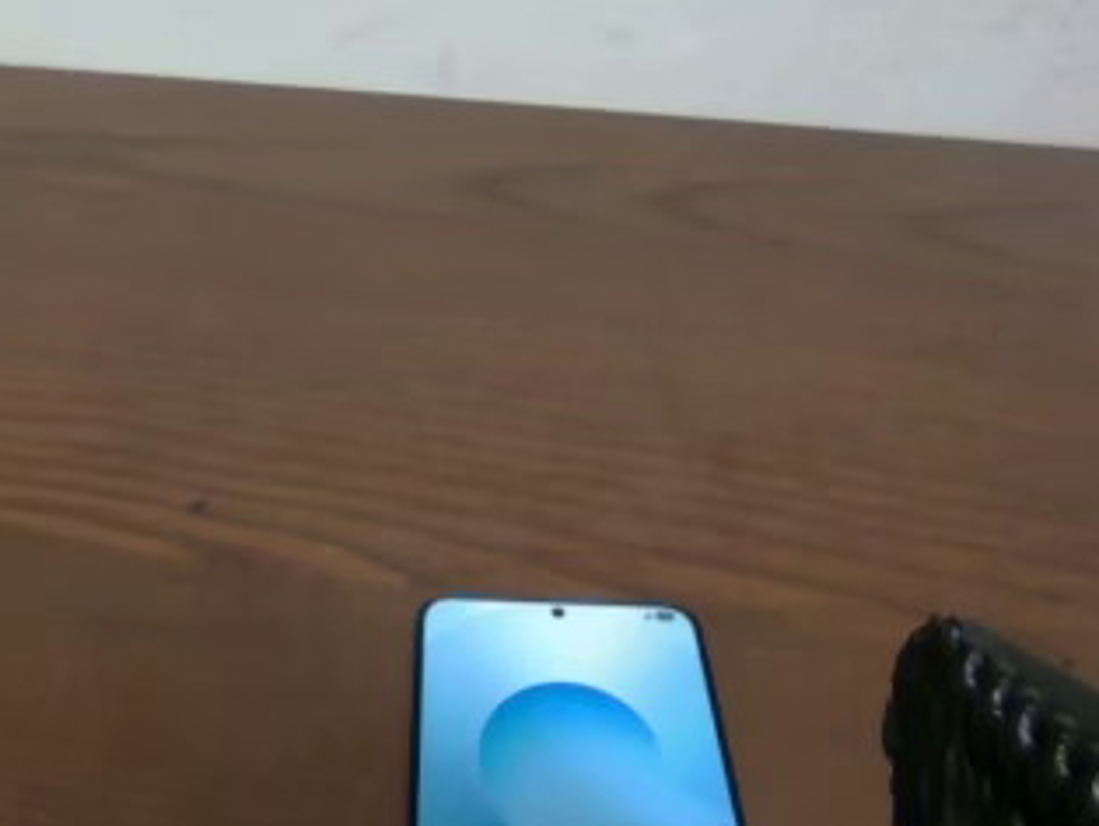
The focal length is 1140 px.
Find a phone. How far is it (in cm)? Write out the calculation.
Location: (572, 761)
Endpoints: (414, 752), (726, 752)
Apparent size = 726 - 414 = 312 px
True size ≈ 7.3 cm
Distance from the camera = focal length · true size / apparent size = 1140 · 7.3 / 312 = 26.7 cm
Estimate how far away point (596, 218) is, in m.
0.51
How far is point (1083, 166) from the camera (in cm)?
56.6
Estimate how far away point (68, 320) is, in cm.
43.0
